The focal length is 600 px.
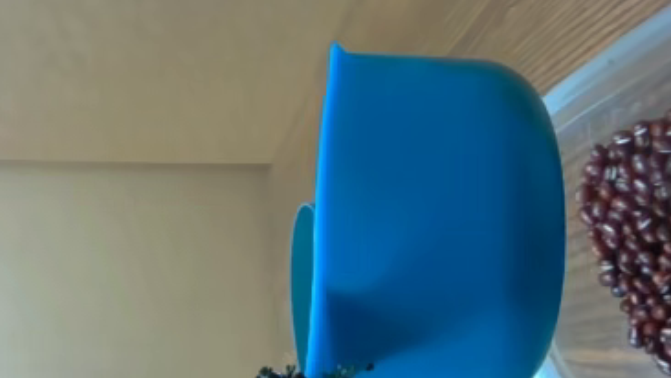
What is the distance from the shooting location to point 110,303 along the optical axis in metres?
1.108

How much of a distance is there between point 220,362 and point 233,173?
0.375 metres

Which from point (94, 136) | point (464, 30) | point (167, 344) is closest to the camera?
point (464, 30)

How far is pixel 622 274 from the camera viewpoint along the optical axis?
0.756 feet

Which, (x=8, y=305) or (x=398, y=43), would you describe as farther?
(x=8, y=305)

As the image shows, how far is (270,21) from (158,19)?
12.4 cm

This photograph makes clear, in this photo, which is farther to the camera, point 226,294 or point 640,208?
point 226,294

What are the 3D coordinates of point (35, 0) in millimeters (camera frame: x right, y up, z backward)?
(-309, 194, -602)

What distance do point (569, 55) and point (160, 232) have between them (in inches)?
38.42

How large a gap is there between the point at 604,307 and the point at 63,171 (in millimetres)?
1050

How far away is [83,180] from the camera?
44.05 inches

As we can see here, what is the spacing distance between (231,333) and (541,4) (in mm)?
975

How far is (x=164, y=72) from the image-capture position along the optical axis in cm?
78.5

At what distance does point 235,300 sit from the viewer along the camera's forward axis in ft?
3.873

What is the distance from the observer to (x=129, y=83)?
808mm

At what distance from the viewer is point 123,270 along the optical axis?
112.3 centimetres

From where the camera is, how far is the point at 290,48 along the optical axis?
747mm

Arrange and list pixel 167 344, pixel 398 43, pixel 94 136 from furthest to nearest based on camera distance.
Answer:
pixel 167 344, pixel 94 136, pixel 398 43

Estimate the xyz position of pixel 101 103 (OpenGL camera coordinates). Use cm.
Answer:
(-34.6, 12.6, -87.1)

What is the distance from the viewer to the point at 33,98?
83.2 cm

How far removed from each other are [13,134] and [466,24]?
828mm

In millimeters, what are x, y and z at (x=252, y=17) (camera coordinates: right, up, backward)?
(-94, 193, -667)

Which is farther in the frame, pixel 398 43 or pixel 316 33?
pixel 316 33
